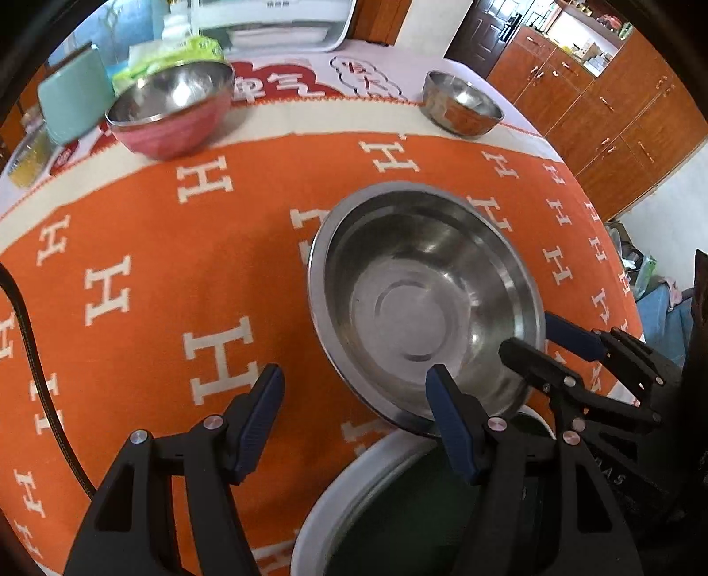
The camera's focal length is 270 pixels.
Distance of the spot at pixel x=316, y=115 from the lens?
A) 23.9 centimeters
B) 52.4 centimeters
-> A
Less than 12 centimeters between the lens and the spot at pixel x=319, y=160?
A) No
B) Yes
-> A
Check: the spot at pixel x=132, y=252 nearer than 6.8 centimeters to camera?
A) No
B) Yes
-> A
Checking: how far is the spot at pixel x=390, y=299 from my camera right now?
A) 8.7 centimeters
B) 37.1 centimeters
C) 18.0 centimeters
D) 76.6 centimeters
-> C
